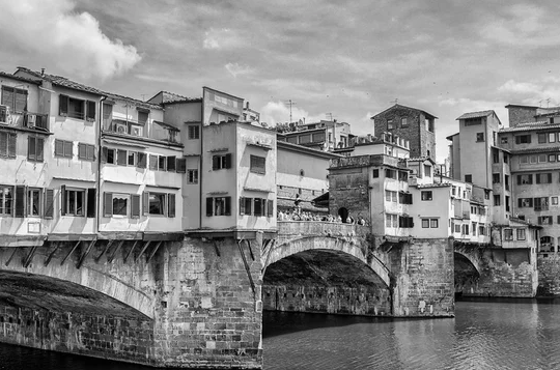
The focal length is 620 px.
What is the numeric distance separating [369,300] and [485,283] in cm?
2652

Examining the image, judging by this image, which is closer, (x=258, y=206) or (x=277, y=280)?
(x=258, y=206)

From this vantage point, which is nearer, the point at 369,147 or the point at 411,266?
the point at 411,266

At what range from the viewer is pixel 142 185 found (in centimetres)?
3463

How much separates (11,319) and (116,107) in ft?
60.3

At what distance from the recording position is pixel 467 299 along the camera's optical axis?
254 ft

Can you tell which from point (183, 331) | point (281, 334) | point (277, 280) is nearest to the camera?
point (183, 331)

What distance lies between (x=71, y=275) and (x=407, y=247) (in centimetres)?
3469

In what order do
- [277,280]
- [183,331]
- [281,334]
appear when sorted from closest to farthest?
[183,331] → [281,334] → [277,280]

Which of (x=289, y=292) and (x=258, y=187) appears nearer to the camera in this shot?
(x=258, y=187)

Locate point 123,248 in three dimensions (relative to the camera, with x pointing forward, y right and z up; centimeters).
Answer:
(3400, -859, -348)

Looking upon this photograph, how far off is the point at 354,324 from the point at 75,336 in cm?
2500

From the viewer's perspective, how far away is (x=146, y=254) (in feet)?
116

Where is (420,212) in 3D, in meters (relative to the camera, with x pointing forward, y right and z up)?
(59.24, 13.34, -2.66)

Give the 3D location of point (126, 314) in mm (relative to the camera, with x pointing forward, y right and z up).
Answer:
(35667, -8894, -7487)

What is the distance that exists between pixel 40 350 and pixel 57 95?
743 inches

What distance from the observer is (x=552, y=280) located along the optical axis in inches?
3101

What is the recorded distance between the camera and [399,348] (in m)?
43.6

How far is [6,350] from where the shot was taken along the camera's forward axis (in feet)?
133

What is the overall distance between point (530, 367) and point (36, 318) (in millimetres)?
31825

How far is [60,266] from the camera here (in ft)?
101

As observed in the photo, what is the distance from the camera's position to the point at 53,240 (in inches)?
1165

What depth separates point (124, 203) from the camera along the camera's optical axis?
33614 mm
